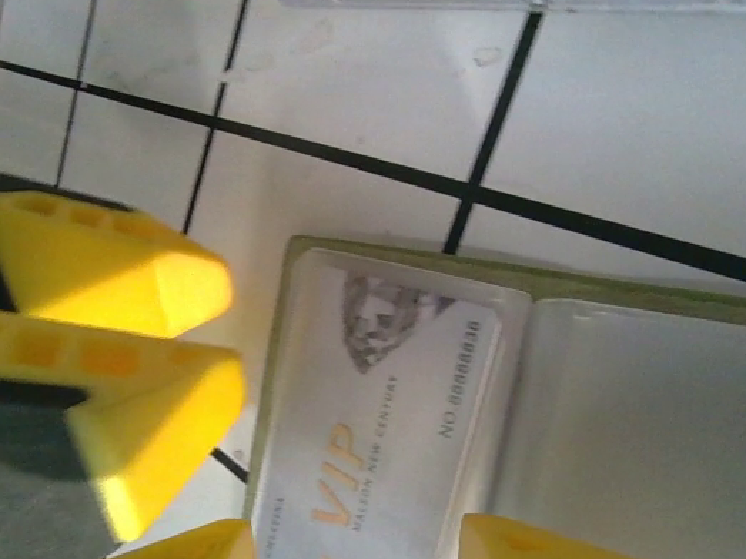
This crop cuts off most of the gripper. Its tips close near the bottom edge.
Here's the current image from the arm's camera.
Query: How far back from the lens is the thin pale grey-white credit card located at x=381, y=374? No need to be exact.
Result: The depth is 133 mm.
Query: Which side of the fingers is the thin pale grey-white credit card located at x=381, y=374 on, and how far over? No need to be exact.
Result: 7 mm right, roughly.
